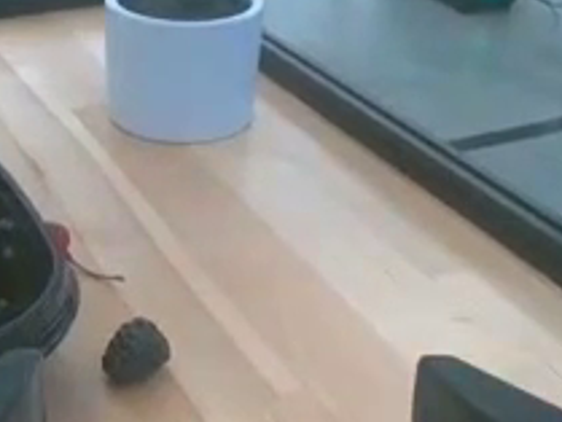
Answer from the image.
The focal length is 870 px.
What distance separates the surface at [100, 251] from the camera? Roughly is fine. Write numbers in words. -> four hundred twenty-seven millimetres
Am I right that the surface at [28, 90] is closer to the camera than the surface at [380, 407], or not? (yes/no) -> no
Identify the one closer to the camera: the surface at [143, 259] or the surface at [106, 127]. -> the surface at [143, 259]
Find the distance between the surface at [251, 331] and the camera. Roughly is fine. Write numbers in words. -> three hundred eighty-five millimetres
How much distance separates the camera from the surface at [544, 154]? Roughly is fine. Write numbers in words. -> two thousand five hundred two millimetres
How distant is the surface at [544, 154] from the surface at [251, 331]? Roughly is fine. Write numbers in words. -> two thousand two hundred forty-two millimetres
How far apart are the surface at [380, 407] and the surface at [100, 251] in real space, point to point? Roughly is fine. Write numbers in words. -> one hundred sixty millimetres
